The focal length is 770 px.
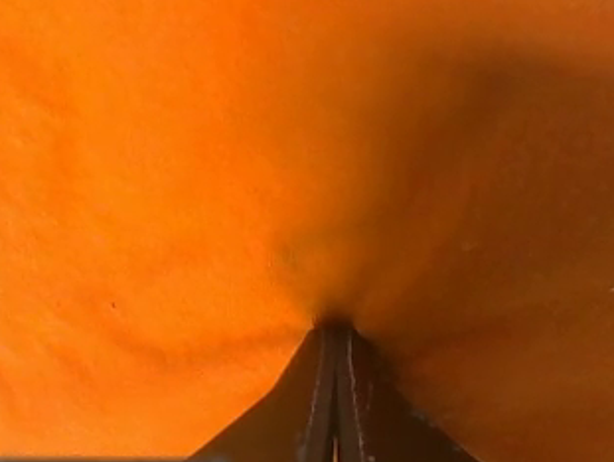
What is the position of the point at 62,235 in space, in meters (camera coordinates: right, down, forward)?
(-0.057, 0.001, 0.182)

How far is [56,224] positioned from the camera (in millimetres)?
181

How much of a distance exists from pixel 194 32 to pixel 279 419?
0.077m

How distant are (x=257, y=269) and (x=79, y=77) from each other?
0.179 ft

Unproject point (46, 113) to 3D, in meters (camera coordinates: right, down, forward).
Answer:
(-0.057, -0.026, 0.170)

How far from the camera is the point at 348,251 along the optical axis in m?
0.143

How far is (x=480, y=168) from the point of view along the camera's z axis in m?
0.125

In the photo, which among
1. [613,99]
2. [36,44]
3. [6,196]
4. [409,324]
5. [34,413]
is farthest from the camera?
[34,413]

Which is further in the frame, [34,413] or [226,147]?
[34,413]

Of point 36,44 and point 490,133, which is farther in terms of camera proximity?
point 36,44

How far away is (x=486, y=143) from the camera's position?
0.123 metres

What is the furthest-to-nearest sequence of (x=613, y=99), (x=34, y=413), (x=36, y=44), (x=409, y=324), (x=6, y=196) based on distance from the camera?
1. (x=34, y=413)
2. (x=6, y=196)
3. (x=36, y=44)
4. (x=409, y=324)
5. (x=613, y=99)

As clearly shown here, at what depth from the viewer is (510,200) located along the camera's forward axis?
0.408ft

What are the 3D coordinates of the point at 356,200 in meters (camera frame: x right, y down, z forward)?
(0.009, -0.005, 0.137)

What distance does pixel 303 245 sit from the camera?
0.482 ft

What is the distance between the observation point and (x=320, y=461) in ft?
0.269

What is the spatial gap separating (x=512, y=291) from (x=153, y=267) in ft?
0.261

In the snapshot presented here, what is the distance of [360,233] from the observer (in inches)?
5.51

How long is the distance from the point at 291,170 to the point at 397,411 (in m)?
0.058

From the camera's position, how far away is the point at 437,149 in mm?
127

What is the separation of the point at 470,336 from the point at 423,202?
0.087 feet

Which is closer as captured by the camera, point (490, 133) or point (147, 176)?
point (490, 133)

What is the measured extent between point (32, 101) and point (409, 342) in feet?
0.320
